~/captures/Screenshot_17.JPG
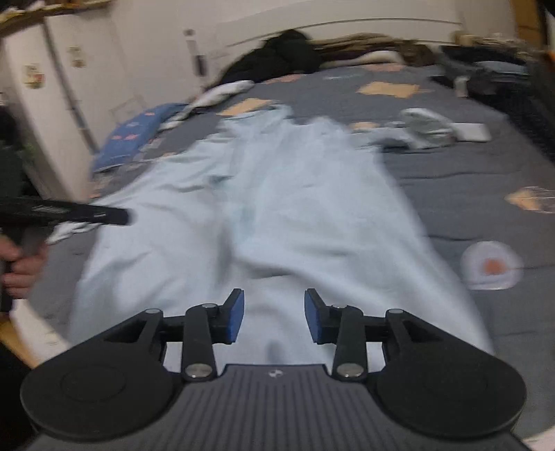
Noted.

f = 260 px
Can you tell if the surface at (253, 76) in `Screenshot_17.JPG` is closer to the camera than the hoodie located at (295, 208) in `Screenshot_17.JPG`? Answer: Nope.
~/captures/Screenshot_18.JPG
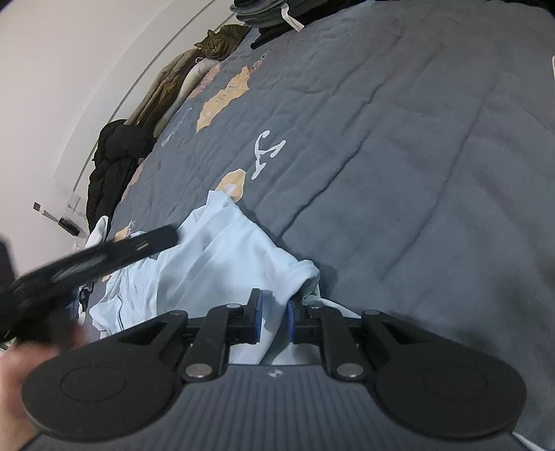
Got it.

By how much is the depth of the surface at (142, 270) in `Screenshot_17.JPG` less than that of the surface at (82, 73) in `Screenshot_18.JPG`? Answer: 70.1 centimetres.
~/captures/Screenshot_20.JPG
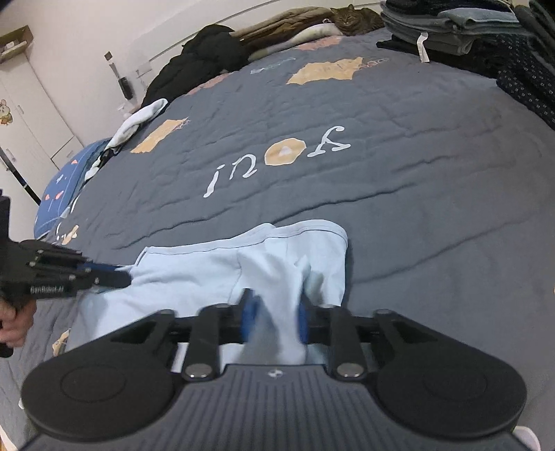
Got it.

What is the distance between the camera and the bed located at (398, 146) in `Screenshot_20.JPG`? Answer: Approx. 26.2 centimetres.
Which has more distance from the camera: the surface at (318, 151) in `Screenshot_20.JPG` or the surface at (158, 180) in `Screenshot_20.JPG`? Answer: The surface at (158, 180) in `Screenshot_20.JPG`.
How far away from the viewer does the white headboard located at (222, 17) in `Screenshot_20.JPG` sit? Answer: Approx. 112.7 centimetres.
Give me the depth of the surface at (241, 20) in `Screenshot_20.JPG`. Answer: Approx. 114.3 centimetres.
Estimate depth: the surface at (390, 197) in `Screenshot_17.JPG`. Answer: Approx. 28.7 centimetres.
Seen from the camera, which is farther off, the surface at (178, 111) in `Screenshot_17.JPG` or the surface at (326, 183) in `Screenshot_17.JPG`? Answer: The surface at (178, 111) in `Screenshot_17.JPG`.
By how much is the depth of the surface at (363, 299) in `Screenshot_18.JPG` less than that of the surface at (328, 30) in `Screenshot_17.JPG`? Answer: 118.2 centimetres.
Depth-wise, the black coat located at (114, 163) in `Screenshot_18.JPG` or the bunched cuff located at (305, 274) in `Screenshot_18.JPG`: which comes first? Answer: The bunched cuff.
